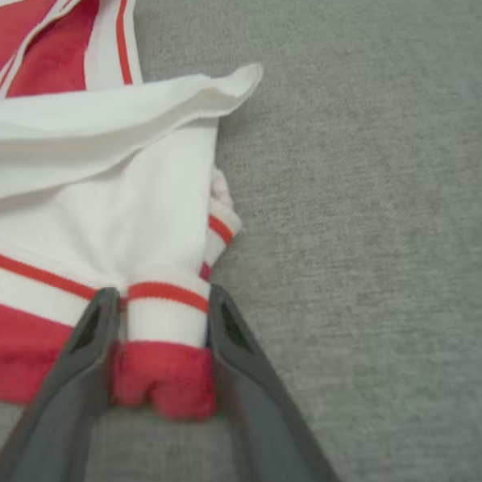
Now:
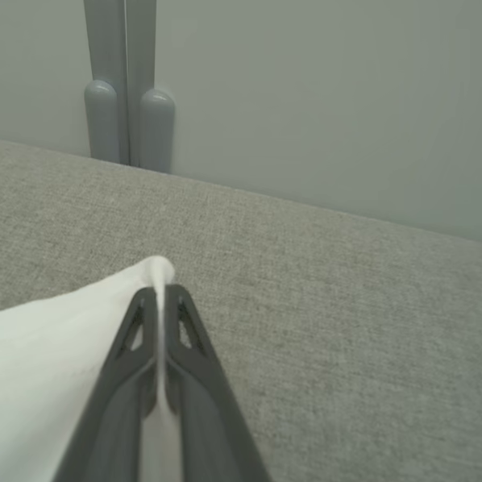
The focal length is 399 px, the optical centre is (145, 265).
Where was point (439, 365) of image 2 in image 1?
out of view
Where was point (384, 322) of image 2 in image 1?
out of view
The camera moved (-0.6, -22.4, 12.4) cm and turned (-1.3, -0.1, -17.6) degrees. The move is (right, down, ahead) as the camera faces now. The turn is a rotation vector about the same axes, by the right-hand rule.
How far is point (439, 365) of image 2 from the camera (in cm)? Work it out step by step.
In image 1: out of view, so can't triangulate
Estimated depth ≈ 13.2 cm
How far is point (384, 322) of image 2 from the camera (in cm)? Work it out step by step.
In image 1: out of view, so can't triangulate
Estimated depth ≈ 14.3 cm
